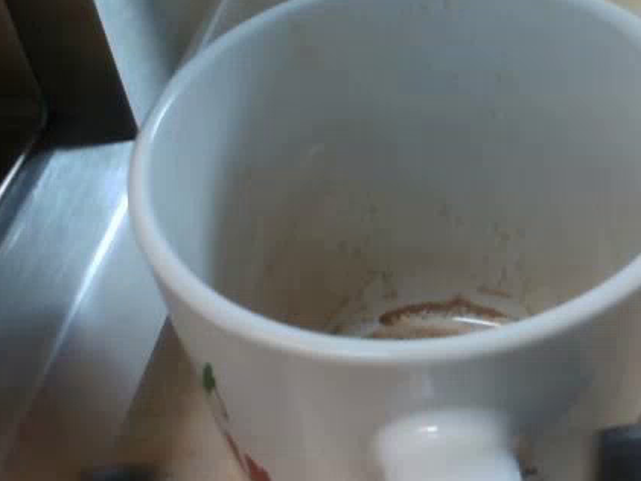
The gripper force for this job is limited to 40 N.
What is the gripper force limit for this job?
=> 40 N.
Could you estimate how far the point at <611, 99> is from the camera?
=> The point at <611, 99> sits about 150 millimetres away.
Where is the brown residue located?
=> Inside the mug.
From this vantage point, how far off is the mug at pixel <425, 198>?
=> It's about 188 millimetres away.
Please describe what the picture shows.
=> The picture shows a close view into a white mug with brown stains inside, standing beside a shiny metallic surface.
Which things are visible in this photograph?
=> A mug, a shiny metallic surface and a light brown surface are visible.
